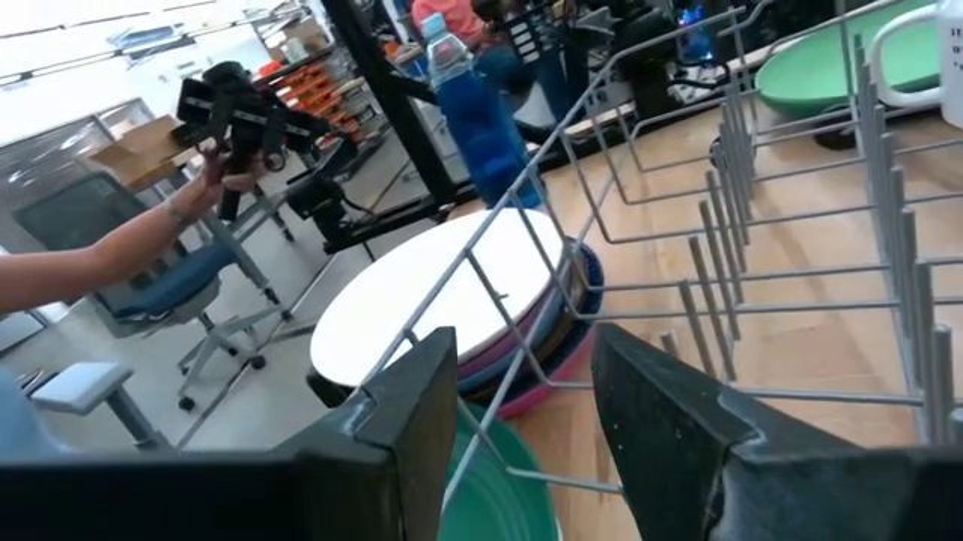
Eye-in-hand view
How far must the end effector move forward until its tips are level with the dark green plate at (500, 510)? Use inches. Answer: 5.0
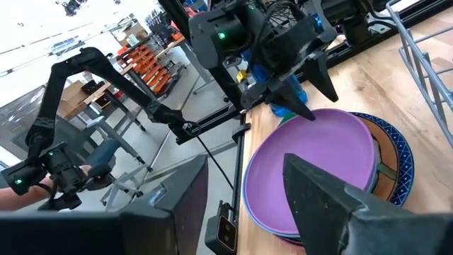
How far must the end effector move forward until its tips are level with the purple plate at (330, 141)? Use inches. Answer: 8.0
